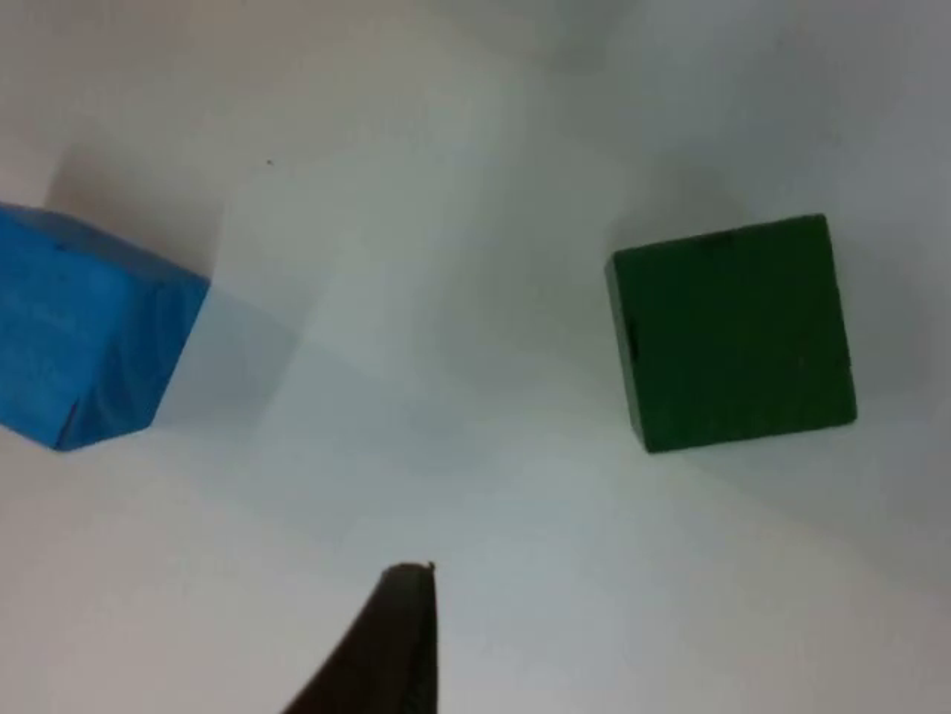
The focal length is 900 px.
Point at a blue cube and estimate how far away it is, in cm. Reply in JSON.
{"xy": [89, 327], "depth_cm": 22.1}
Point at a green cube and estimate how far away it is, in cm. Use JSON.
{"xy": [727, 330], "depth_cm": 20.7}
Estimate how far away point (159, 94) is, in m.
0.265
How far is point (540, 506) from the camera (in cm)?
26.2
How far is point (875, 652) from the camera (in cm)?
25.5
